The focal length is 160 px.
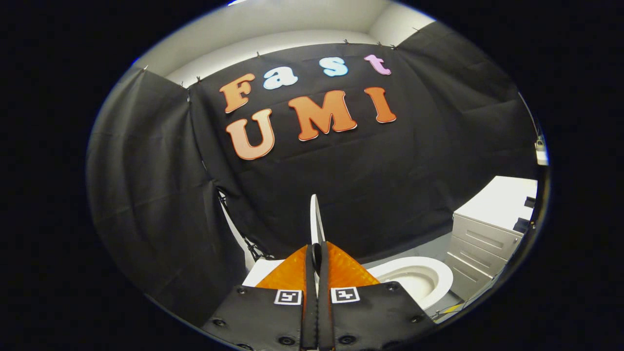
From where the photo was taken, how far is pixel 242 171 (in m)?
1.000

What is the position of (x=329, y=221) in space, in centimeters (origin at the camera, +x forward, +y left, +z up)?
(104.5, -8.5, -30.2)

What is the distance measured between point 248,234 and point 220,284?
22.46 inches

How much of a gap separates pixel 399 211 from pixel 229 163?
128.5 centimetres

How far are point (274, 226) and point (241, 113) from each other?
0.955 m

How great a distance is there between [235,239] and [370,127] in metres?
1.355

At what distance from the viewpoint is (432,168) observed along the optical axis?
0.989 meters

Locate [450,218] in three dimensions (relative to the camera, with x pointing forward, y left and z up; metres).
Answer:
(1.020, -1.203, -0.378)

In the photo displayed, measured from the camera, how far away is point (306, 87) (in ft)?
2.847

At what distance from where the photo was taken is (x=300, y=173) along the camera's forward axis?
97.9 centimetres

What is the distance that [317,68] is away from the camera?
2.771 feet

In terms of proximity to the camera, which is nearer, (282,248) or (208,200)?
(208,200)

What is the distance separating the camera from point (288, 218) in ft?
3.515

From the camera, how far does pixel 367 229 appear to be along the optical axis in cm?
106.5

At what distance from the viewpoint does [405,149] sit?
38.09 inches

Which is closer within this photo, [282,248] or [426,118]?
[426,118]
